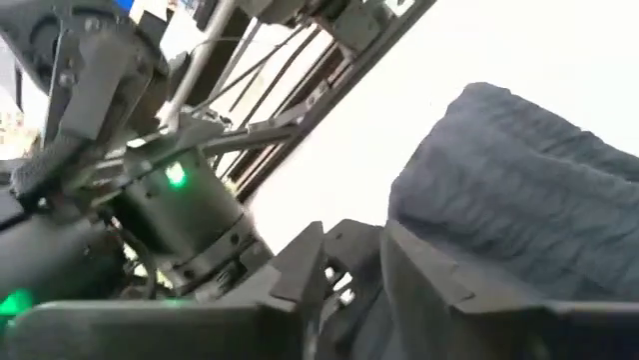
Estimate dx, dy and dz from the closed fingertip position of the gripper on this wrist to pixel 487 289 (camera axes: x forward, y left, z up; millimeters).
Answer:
(-46, -22, -3)

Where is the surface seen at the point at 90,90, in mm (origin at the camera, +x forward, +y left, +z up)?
(125, 90, 35)

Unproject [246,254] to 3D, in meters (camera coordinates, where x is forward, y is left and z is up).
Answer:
(0.167, 0.039, -0.038)

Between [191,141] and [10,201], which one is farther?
[191,141]

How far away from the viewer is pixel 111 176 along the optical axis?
0.147 metres

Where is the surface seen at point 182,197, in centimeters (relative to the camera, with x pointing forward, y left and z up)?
(15.6, 6.8, -0.8)

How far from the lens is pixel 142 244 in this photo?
0.154 metres

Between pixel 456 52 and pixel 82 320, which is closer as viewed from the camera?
pixel 82 320

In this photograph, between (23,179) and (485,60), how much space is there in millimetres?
293

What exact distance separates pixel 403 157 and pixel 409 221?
3.20 inches

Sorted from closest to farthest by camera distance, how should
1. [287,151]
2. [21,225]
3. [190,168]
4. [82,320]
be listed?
[82,320] < [21,225] < [190,168] < [287,151]

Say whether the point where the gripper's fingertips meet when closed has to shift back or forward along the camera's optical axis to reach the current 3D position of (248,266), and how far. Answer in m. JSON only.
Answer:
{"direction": "forward", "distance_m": 0.056}

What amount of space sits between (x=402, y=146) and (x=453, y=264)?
0.225 metres

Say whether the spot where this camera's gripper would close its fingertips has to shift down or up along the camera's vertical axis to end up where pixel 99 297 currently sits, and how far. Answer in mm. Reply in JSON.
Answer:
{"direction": "down", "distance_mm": 30}

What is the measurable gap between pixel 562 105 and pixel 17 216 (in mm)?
286

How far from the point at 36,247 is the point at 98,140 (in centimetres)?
4.5

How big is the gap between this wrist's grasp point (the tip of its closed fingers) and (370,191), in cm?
19.5

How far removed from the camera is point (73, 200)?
12.9 cm

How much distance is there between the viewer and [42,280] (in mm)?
114

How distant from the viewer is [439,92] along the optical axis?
27.7cm

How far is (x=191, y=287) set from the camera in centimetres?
16.0

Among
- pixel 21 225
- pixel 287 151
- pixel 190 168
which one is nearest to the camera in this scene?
pixel 21 225

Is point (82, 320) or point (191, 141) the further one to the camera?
point (191, 141)

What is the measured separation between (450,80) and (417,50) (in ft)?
0.191

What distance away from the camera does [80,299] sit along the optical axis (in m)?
0.126

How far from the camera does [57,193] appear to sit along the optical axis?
0.127 m

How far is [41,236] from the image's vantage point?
0.117 meters
